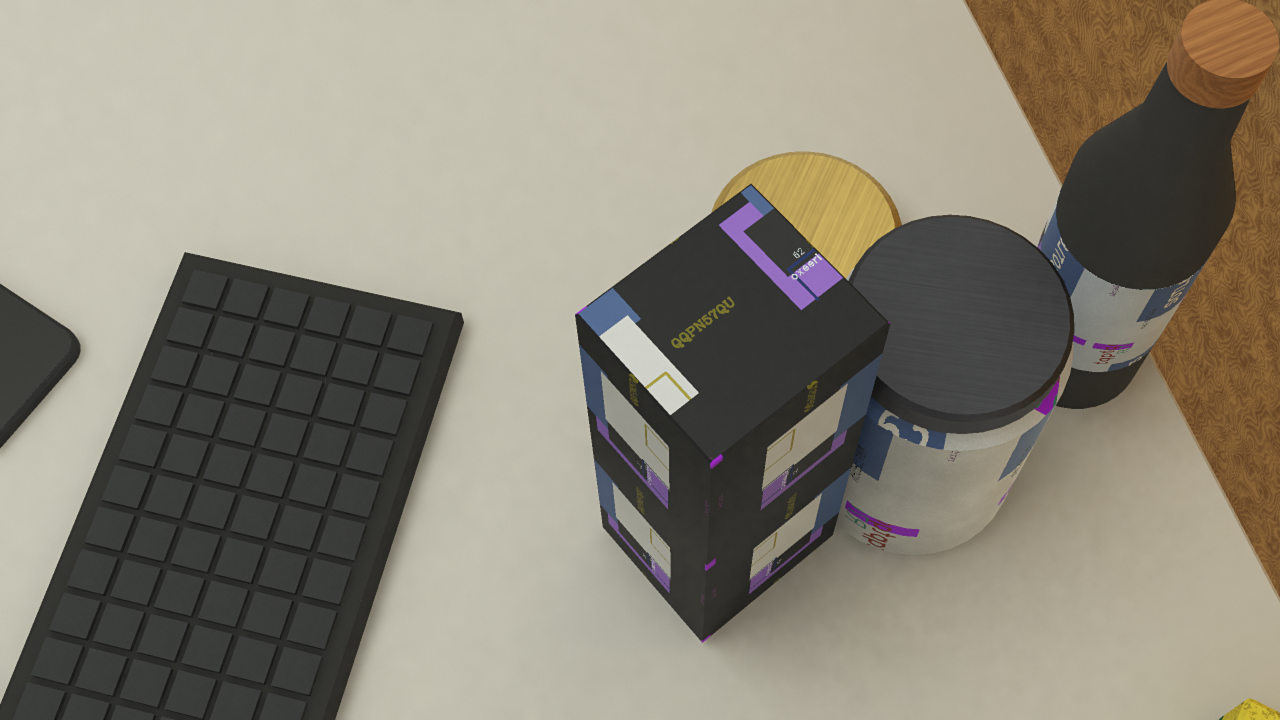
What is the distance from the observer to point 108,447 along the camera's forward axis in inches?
27.64

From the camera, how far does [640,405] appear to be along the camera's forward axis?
51.2cm

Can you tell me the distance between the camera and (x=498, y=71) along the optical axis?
0.793 meters

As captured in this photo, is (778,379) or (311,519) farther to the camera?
(311,519)

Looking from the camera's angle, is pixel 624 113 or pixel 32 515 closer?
pixel 32 515

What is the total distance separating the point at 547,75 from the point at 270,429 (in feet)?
0.721

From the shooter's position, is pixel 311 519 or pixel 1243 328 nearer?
pixel 311 519

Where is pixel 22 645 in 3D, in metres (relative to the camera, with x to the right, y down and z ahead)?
(-0.255, 0.118, 0.682)

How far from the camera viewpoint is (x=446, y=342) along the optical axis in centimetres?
71.9

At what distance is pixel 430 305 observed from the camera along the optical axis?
742mm

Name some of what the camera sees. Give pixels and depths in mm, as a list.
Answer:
- jar [954, 379]: 564 mm
- bottle [1154, 197]: 570 mm

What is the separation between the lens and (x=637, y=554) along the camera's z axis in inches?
26.41

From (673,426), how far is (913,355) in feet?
0.370

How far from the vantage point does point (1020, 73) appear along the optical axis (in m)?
1.061

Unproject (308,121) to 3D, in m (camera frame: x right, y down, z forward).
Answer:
(-0.157, -0.113, 0.783)

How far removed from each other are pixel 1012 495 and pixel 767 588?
11.3 cm

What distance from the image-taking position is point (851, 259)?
2.322 feet

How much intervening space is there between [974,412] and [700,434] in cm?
11.7
